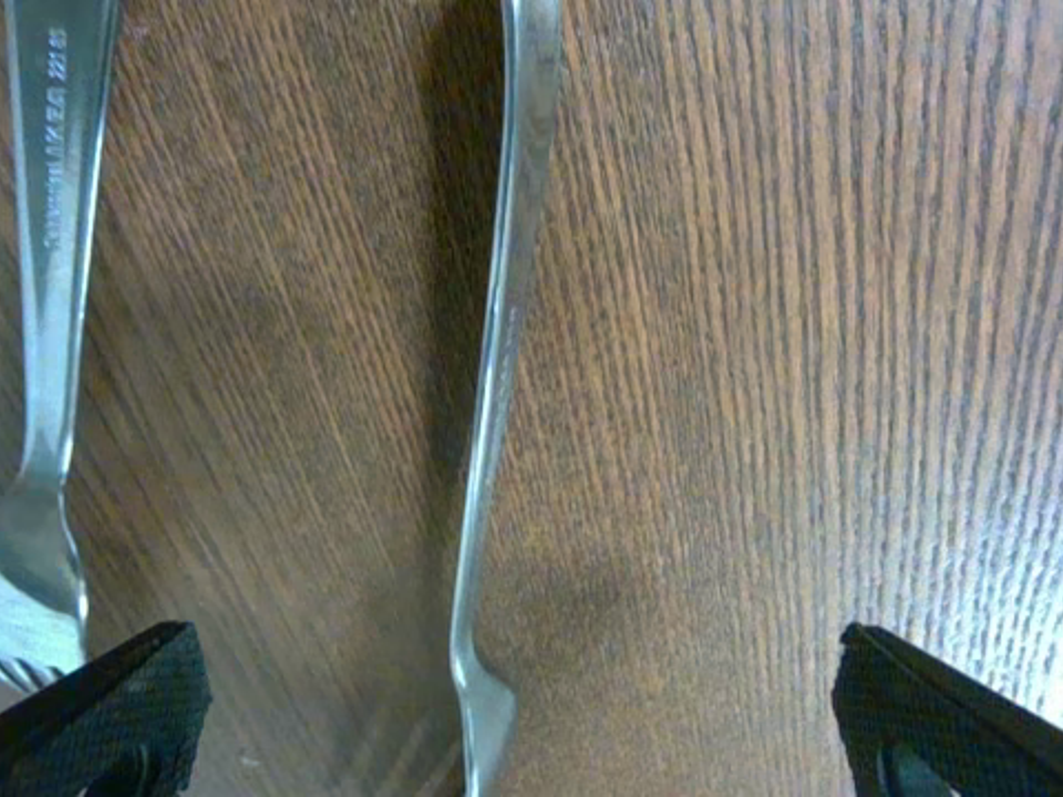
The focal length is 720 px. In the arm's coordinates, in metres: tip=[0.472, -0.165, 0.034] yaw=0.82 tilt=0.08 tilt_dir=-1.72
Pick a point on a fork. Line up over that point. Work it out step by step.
Fork: at (14, 605)
Spot straight below the gripper: (527, 488)
Gap right in the image ≈ -0.093 m
Gap up in the image ≈ -0.020 m
Image right, in the arm's axes = (cos(yaw), sin(yaw)) = (cos(0.82), sin(0.82)) = (0.682, 0.731)
Image up, in the arm's axes = (-sin(yaw), cos(yaw)) = (-0.731, 0.682)
Move = gap right × image right + gap up × image up = -0.093 × (0.682, 0.731) + (-0.020) × (-0.731, 0.682) = (-0.049, -0.082) m
New position = tip + move = (0.472, -0.165) + (-0.049, -0.082) = (0.423, -0.247) m
Length of the move = √((-0.049)² + (-0.082)²) = 0.096 m
Lined up already (within 0.02 m)? 0.096 ≥ 0.02, so no
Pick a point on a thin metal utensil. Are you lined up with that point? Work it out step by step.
Thin metal utensil: at (525, 87)
Spot straight below the gripper: (527, 488)
Gap right in the image ≈ -0.001 m
Gap up in the image ≈ 0.066 m
Image right, in the arm's axes = (cos(yaw), sin(yaw)) = (cos(0.82), sin(0.82)) = (0.682, 0.731)
Image up, in the arm's axes = (-sin(yaw), cos(yaw)) = (-0.731, 0.682)
Move = gap right × image right + gap up × image up = -0.001 × (0.682, 0.731) + 0.066 × (-0.731, 0.682) = (-0.049, 0.044) m
New position = tip + move = (0.472, -0.165) + (-0.049, 0.044) = (0.423, -0.121) m
Length of the move = √((-0.049)² + 0.044²) = 0.066 m
Lined up (within 0.02 m)? 0.066 ≥ 0.02, so no
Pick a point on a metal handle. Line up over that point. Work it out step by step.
Metal handle: at (71, 140)
Spot straight below the gripper: (527, 488)
Gap right in the image ≈ -0.067 m
Gap up in the image ≈ 0.060 m
Image right, in the arm's axes = (cos(yaw), sin(yaw)) = (cos(0.82), sin(0.82)) = (0.682, 0.731)
Image up, in the arm's axes = (-sin(yaw), cos(yaw)) = (-0.731, 0.682)
Move = gap right × image right + gap up × image up = -0.067 × (0.682, 0.731) + 0.060 × (-0.731, 0.682) = (-0.090, -0.008) m
New position = tip + move = (0.472, -0.165) + (-0.090, -0.008) = (0.382, -0.173) m
Length of the move = √((-0.090)² + (-0.008)²) = 0.090 m
Lined up already (within 0.02 m)? 0.090 ≥ 0.02, so no
